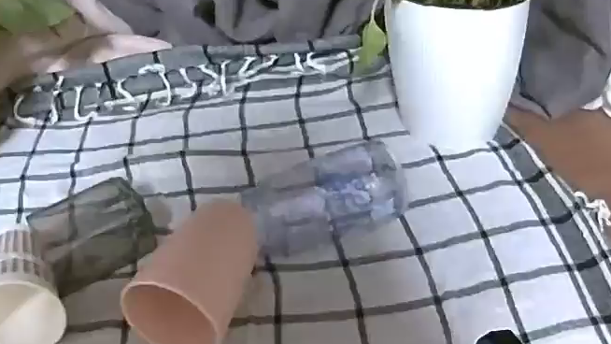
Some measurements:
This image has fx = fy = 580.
Moving the pink cup over to the white plant pot seen at (452, 59) requires a horizontal shift in the frame to the right.
Toward the white plant pot seen at (452, 59), the pink cup must move in the image in this vertical direction: up.
